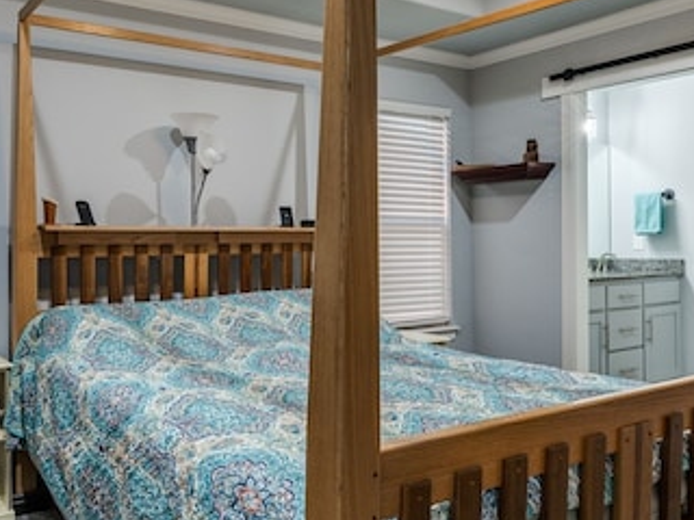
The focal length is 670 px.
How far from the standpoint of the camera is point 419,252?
443 centimetres

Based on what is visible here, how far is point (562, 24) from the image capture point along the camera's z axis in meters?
4.08

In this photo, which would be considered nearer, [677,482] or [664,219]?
[677,482]

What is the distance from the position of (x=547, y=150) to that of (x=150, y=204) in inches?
96.4

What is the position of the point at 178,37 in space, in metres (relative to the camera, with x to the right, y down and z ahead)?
(-0.87, -1.15, 3.34)

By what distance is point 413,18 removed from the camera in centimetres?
386

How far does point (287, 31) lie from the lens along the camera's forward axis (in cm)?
376

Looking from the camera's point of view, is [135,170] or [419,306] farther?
[419,306]

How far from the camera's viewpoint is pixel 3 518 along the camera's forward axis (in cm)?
256

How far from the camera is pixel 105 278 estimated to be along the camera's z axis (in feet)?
9.89

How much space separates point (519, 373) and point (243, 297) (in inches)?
49.1

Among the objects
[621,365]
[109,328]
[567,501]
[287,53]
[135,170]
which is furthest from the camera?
[621,365]

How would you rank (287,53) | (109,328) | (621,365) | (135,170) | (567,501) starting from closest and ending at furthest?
(567,501) < (109,328) < (135,170) < (287,53) < (621,365)

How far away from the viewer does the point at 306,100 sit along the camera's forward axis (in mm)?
3791

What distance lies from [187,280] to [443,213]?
2.01 metres

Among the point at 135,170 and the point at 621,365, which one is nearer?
the point at 135,170

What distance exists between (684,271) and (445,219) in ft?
6.01

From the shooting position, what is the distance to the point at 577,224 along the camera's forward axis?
4193 millimetres

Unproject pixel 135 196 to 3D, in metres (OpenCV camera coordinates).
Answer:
(-1.04, -0.32, 3.17)

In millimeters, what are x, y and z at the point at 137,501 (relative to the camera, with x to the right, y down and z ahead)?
(-519, 594, 1600)

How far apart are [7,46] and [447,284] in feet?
9.83

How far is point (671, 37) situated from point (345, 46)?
129 inches

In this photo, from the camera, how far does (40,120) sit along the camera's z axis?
2.89 meters
